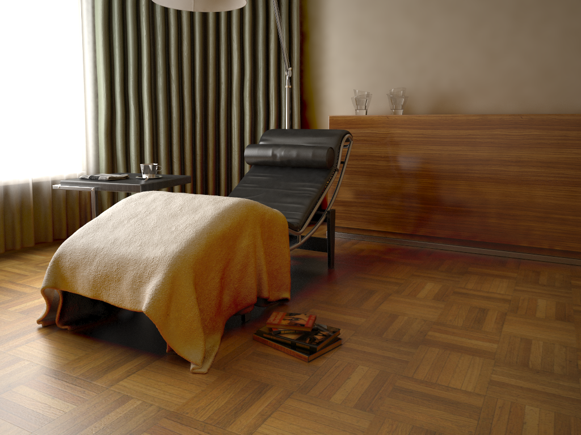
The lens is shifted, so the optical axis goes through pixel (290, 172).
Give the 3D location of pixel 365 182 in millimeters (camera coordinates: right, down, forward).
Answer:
(529, 68, 3552)

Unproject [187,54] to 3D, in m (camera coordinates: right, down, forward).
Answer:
(-0.76, -0.88, 3.71)

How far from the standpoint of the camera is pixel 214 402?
4.87 feet

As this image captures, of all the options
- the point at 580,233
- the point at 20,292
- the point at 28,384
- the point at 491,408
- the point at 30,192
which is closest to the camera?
the point at 491,408

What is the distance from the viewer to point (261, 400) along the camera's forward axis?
1502 mm

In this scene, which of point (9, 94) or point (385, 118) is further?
point (385, 118)

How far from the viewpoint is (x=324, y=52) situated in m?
4.09

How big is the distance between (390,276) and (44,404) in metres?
1.81

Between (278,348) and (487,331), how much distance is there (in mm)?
851

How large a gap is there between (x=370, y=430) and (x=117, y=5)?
10.5 ft

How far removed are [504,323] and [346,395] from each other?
915 millimetres

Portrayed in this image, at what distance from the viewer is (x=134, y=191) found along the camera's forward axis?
101 inches

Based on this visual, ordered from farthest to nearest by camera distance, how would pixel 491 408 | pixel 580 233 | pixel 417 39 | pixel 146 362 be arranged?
pixel 417 39, pixel 580 233, pixel 146 362, pixel 491 408

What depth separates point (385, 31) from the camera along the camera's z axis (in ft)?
12.6

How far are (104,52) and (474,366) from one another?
306 centimetres

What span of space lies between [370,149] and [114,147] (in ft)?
6.12

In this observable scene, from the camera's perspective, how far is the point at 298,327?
1.87 m

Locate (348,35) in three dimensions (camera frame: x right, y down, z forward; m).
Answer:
(0.46, -1.09, 3.98)

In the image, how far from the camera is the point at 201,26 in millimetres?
3741

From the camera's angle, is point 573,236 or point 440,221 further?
point 440,221

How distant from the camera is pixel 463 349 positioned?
1852mm

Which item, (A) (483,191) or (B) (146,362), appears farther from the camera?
(A) (483,191)

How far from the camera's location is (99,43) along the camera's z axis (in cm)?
354
